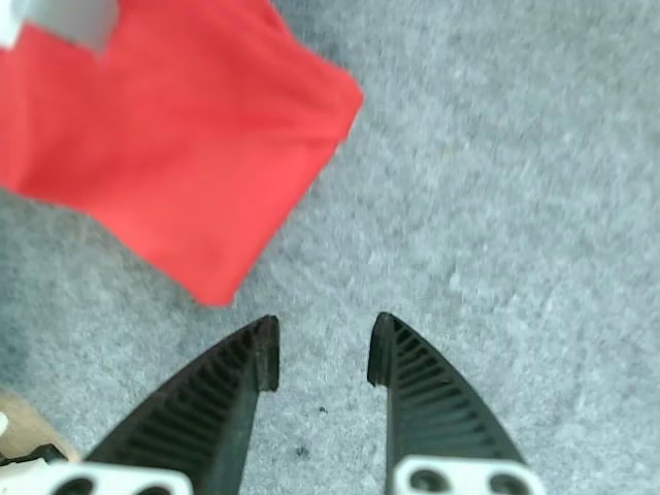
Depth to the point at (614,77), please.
243 millimetres.

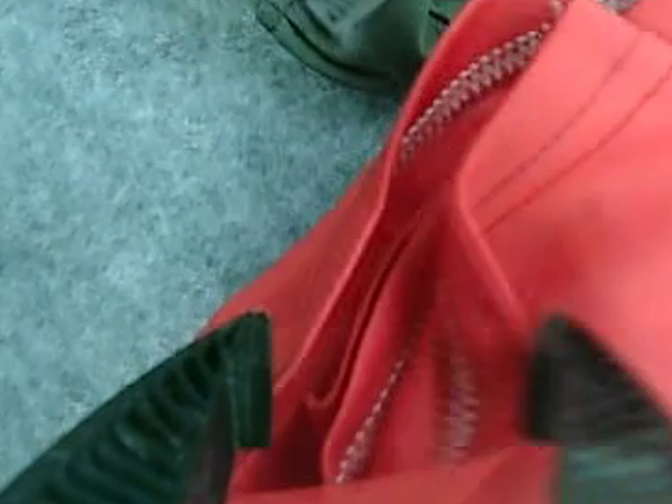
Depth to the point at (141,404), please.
106 millimetres.

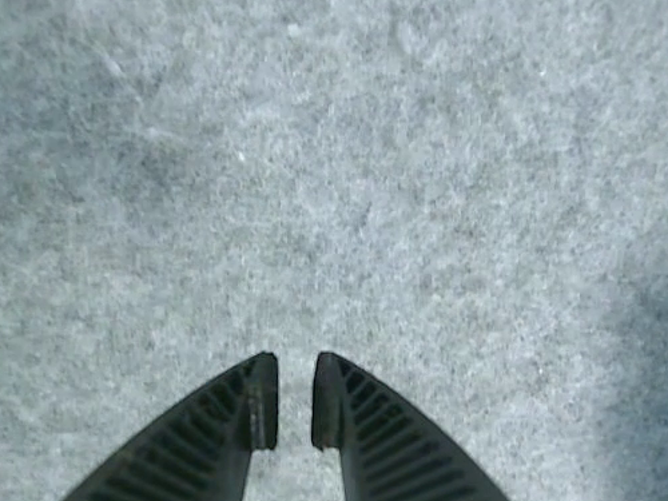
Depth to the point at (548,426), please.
194 millimetres.

